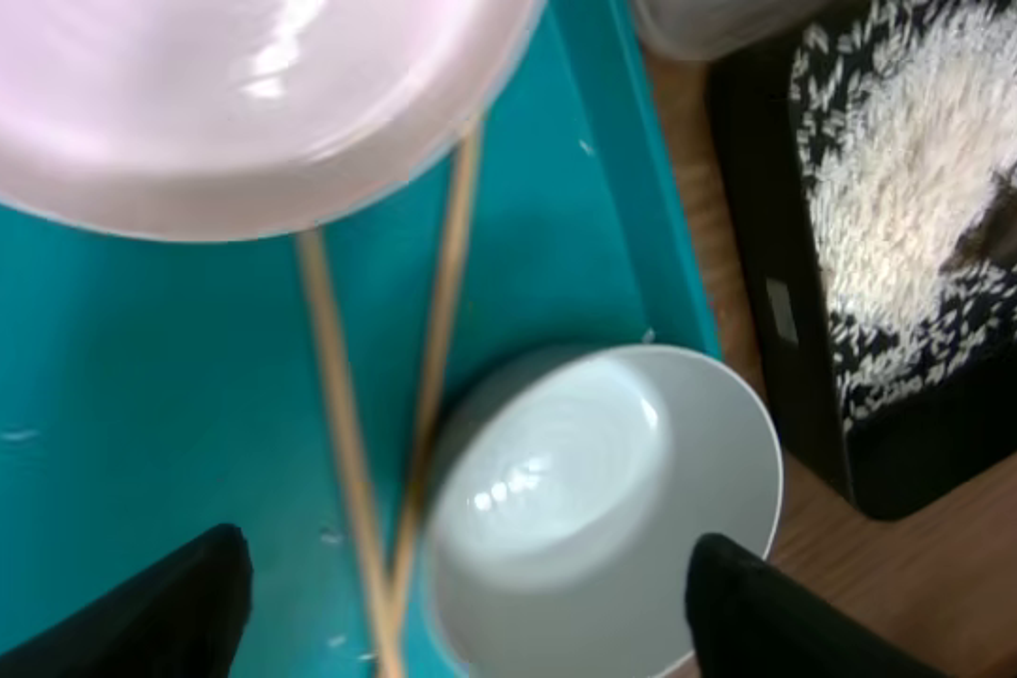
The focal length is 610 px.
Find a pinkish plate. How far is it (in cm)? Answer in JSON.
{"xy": [189, 95], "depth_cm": 15.3}
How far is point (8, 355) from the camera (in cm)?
15.9
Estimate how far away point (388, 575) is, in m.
0.21
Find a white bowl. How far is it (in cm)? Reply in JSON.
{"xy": [599, 500], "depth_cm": 22.6}
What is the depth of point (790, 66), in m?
0.17
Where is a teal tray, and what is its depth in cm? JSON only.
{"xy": [91, 434], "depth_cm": 17.1}
